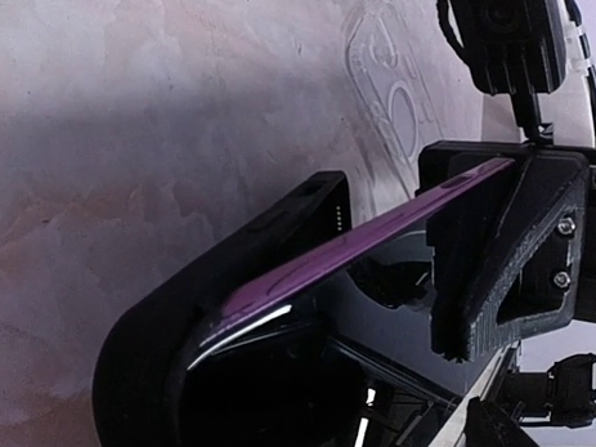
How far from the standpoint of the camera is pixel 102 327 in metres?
0.108

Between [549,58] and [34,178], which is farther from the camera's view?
[549,58]

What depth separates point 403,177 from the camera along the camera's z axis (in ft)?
0.930

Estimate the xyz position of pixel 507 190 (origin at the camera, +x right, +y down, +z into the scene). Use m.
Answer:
(0.067, -0.010, 0.135)

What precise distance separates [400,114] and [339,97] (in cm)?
8.4

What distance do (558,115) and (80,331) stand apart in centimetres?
18.3

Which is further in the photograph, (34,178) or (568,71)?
(568,71)

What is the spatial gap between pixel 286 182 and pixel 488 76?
0.087 metres

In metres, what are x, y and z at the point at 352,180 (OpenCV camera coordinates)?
(0.027, -0.021, 0.224)

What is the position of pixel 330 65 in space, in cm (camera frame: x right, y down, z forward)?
(1.5, -7.7, 21.2)

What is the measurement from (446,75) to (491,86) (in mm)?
272

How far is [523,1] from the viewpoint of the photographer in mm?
122

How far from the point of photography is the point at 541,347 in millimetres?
711

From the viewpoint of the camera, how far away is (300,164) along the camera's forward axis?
0.613ft

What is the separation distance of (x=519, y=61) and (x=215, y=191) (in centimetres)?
11.2

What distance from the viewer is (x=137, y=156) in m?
0.121

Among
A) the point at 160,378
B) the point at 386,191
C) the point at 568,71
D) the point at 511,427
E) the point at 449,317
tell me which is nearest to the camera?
the point at 160,378

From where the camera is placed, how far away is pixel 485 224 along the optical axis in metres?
0.124

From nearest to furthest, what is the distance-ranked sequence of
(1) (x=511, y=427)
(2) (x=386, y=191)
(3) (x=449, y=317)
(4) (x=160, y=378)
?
(4) (x=160, y=378)
(1) (x=511, y=427)
(3) (x=449, y=317)
(2) (x=386, y=191)

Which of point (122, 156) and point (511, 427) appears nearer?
point (511, 427)

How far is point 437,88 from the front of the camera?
0.368 m

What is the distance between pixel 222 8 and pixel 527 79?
0.112 metres

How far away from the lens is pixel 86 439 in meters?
0.099
